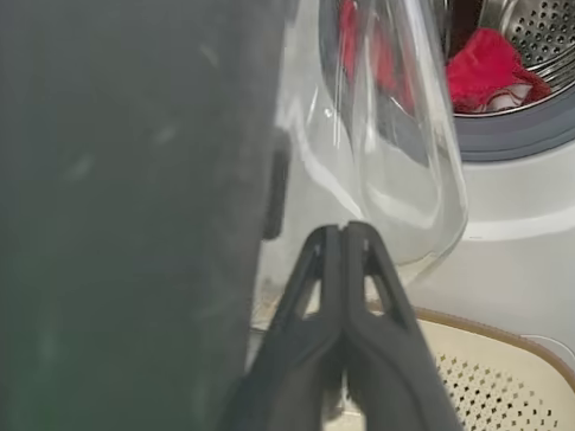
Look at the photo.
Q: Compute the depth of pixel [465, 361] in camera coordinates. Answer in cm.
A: approximately 58.4 centimeters
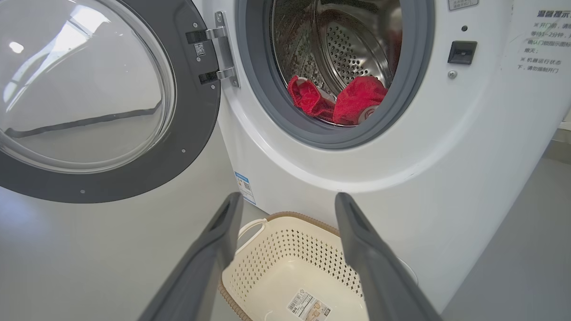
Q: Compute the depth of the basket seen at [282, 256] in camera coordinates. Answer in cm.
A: approximately 53.7 centimeters
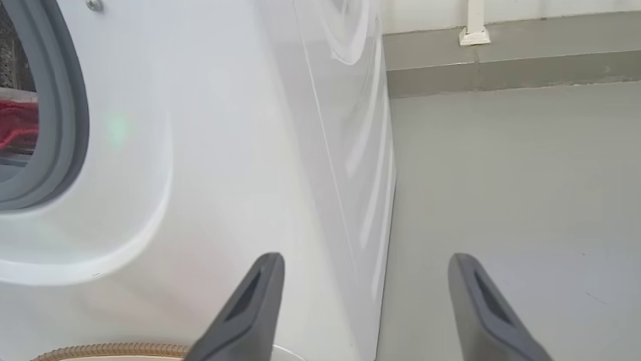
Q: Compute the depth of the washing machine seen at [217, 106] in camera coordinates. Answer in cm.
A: approximately 22.9 centimeters
